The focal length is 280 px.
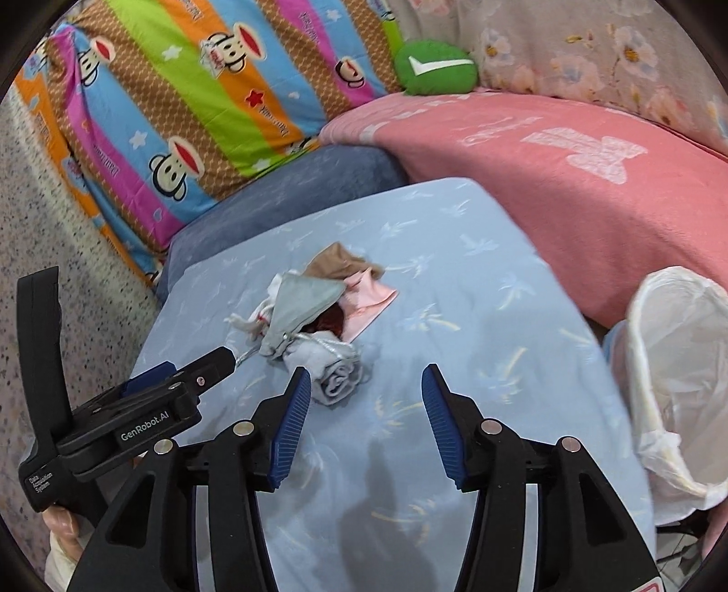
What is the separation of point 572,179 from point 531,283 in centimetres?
20.5

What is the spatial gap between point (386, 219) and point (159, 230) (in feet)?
2.779

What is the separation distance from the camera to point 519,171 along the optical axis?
0.364m

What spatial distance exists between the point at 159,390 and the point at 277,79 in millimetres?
1037

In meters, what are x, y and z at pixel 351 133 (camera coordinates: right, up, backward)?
(-0.048, 0.566, -0.799)

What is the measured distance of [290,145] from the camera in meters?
0.912

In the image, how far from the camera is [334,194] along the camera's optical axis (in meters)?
0.695

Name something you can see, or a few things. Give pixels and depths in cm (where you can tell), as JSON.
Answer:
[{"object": "white-lined bin", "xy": [678, 387]}, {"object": "pink blanket", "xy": [569, 182], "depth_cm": 29.6}, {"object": "grey roll", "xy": [339, 378], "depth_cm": 21.9}, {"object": "striped monkey-print quilt", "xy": [182, 114], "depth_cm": 59.8}, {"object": "green cushion", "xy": [432, 66]}]

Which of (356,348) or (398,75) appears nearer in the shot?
(356,348)

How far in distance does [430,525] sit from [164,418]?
17.4 cm

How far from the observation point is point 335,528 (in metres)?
0.159

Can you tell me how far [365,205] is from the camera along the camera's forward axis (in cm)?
46.2

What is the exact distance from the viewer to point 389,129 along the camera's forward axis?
0.653 metres

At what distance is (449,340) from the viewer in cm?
24.2

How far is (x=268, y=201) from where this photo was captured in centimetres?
69.1

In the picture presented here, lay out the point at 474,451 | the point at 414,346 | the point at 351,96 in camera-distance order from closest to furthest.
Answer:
1. the point at 474,451
2. the point at 414,346
3. the point at 351,96

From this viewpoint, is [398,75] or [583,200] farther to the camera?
[398,75]

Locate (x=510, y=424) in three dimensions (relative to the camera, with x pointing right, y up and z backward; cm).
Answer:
(10.6, -8.7, -17.5)
